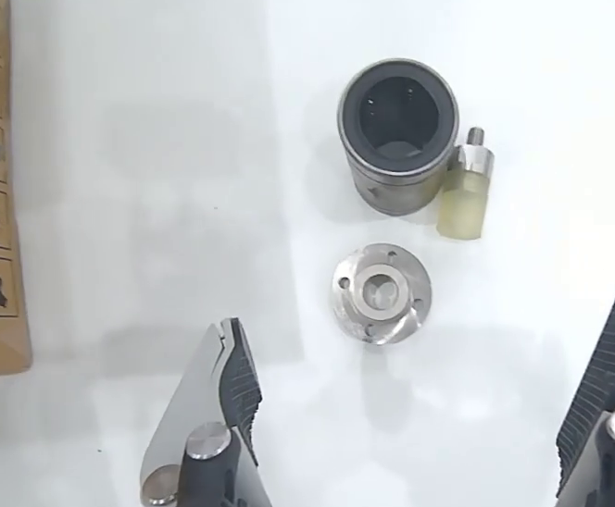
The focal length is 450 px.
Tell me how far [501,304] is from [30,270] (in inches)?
10.73

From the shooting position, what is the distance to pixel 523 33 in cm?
25.8

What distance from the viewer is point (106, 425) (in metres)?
0.276

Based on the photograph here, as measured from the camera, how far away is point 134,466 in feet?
0.886

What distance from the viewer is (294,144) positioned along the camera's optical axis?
27.6cm

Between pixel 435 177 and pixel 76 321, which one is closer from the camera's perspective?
pixel 435 177

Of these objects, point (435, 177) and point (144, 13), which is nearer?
point (435, 177)

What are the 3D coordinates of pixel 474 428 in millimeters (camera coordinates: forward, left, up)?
(235, -92, -102)

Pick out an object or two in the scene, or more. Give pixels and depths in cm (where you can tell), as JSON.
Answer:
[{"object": "pale yellow stud", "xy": [465, 193], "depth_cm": 23.3}, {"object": "dark metal sleeve", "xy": [394, 151]}, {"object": "small steel flange", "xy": [382, 292], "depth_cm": 23.9}]

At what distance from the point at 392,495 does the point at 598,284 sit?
16.9 centimetres

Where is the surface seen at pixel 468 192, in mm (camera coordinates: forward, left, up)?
(232, -84, 30)

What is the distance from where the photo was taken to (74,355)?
285mm

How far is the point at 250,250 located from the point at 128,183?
8.2 cm

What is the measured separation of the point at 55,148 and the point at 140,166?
0.052 meters

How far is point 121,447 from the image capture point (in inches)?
10.74

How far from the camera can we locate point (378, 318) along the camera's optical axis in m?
0.233

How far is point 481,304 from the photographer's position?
24.4 centimetres
